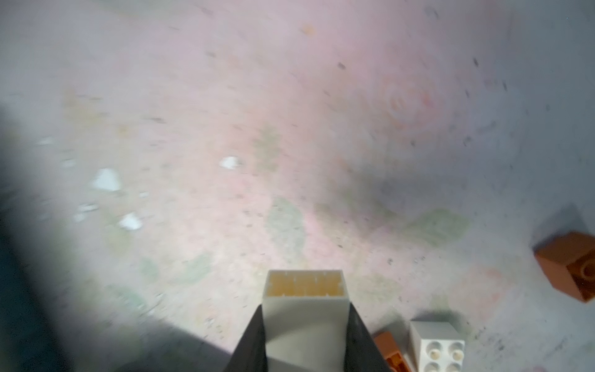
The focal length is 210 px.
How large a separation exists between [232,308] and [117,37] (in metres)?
0.21

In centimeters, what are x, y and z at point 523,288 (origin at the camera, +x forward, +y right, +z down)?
(16.8, 17.8, 7.1)

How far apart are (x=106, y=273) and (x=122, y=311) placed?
0.03 m

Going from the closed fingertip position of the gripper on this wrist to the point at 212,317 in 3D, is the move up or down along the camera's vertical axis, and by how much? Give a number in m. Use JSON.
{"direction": "down", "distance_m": 0.047}

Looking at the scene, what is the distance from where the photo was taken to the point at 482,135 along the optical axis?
0.506ft

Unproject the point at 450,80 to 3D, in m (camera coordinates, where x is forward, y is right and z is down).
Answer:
(0.150, 0.106, -0.077)

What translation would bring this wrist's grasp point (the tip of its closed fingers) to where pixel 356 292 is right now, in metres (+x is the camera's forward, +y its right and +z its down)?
(0.078, 0.045, 0.025)

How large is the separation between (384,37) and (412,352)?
0.23m

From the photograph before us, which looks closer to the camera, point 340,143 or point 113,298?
point 340,143

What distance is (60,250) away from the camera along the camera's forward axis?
17.4 centimetres

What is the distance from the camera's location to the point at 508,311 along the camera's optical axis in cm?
17.1

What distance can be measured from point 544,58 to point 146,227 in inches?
12.50

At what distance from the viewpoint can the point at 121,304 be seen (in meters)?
0.18

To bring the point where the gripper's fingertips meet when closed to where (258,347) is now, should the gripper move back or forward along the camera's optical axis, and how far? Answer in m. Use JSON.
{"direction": "back", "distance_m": 0.022}

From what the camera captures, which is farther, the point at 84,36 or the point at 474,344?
the point at 474,344

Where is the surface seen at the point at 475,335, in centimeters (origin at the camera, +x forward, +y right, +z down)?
(17.4, 14.4, 10.9)

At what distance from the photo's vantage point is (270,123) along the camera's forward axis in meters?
0.16

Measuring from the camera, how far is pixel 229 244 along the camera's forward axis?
0.17 m

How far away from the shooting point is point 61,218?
0.561 ft

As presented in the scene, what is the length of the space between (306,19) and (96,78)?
6.35 inches

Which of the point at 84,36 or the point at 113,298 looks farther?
the point at 113,298

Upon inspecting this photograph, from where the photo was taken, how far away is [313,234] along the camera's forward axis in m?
0.17

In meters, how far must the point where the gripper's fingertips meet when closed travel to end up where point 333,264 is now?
0.08

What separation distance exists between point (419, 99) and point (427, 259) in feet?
0.38

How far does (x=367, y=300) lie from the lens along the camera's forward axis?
173 mm
